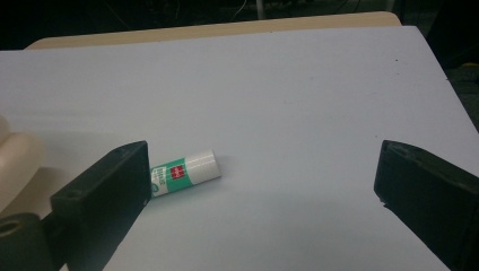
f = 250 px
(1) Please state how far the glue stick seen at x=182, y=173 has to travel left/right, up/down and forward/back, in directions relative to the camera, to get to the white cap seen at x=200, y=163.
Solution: Right by 0.6 inches, up by 0.3 inches, forward by 0.1 inches.
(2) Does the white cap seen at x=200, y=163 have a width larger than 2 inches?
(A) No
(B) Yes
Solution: A
